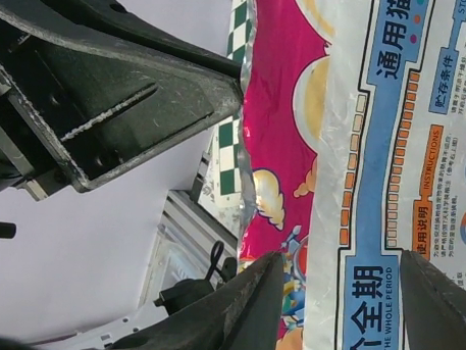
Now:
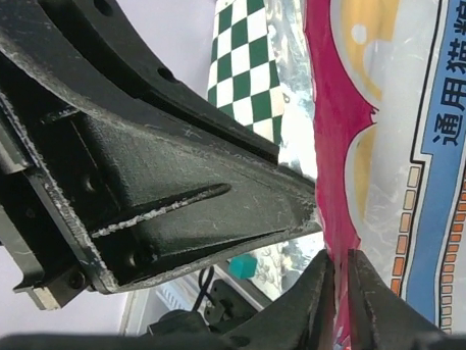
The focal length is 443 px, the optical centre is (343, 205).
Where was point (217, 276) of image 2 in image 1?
[227, 253]
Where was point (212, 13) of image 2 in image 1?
[229, 9]
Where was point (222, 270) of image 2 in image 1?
[235, 248]
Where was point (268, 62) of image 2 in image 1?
hidden
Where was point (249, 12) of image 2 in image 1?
hidden
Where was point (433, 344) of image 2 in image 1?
on the gripper
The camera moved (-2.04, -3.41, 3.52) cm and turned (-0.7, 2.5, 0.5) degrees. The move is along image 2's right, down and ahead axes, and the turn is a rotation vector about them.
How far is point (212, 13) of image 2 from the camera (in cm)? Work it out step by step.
In image 1: (229, 9)
Lens distortion: small
Corrected for the turn = (229, 9) rotated by (0.7, -2.5, -0.5) degrees = (206, 1)
Shift in y = 1 − 13 = -12 px
Pixels from centre = 1 − 205 = -204 px
Depth = (focal length × move down − pixels from centre × move ahead) / shift = (443 × (-3.41) − (-204) × 3.52) / (-12) = (-1510.63 − (-718.08)) / (-12) = -792.55 / (-12) = 66.0 cm
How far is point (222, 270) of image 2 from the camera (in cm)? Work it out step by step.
In image 1: (235, 248)
Lens distortion: small
Corrected for the turn = (235, 248) rotated by (0.7, -2.5, -0.5) degrees = (215, 244)
Shift in y = 244 − 270 = -26 px
Pixels from centre = 244 − 205 = 39 px
Depth = (focal length × move down − pixels from centre × move ahead) / shift = (443 × (-3.41) − 39 × 3.52) / (-26) = (-1510.63 − 137.28) / (-26) = -1647.91 / (-26) = 63.4 cm
